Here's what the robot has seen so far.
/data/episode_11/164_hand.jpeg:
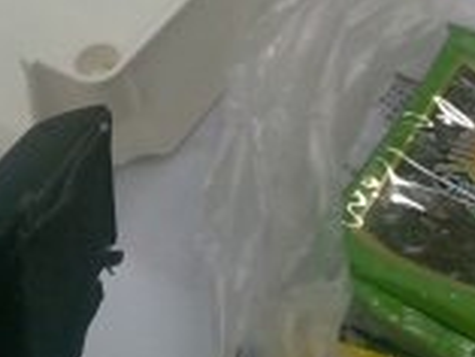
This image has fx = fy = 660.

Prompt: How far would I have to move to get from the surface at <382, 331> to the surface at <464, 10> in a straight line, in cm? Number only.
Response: 16.2

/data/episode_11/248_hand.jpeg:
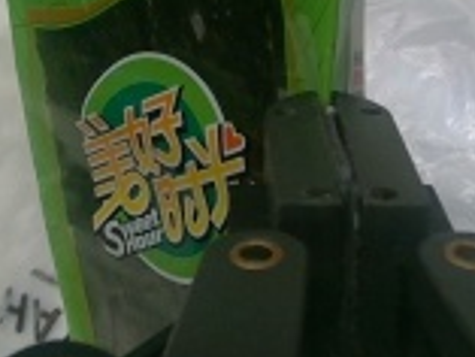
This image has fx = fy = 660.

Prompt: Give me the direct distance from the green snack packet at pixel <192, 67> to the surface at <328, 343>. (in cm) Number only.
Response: 6.5

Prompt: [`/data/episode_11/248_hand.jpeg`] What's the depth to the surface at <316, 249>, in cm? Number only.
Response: 8.0

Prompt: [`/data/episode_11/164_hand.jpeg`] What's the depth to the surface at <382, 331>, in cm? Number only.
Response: 23.1

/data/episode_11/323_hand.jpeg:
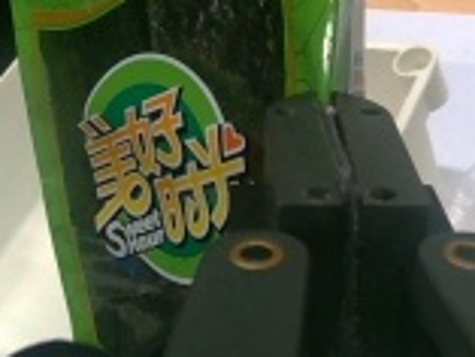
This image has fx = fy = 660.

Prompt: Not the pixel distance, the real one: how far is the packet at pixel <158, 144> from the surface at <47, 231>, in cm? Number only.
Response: 32.3

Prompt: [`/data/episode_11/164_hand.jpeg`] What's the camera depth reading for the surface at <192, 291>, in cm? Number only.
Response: 26.2

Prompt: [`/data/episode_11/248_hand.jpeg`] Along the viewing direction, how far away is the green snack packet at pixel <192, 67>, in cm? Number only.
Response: 12.8

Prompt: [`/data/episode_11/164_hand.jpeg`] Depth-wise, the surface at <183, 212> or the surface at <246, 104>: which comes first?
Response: surface at <246, 104>

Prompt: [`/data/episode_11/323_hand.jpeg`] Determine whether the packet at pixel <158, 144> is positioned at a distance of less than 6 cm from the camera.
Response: No

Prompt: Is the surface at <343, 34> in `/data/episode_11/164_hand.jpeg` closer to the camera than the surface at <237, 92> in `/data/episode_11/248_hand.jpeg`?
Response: No

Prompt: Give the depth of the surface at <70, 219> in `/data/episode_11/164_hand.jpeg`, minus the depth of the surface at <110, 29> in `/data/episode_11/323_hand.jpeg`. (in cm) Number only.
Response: -6.1

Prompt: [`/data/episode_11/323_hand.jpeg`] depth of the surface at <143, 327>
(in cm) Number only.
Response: 16.2

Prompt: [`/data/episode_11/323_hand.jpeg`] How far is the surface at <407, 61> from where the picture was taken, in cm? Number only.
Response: 27.6

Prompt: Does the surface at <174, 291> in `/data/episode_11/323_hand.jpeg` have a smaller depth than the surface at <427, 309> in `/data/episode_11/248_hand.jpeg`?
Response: No

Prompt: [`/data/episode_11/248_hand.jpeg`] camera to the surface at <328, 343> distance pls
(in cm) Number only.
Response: 8.2

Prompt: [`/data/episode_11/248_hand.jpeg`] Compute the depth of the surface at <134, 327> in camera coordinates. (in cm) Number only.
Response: 16.1

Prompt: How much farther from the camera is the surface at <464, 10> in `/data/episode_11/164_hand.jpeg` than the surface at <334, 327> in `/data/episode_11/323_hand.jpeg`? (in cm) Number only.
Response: 22.1

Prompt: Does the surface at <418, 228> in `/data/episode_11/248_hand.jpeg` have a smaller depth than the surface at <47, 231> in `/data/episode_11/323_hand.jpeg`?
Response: Yes

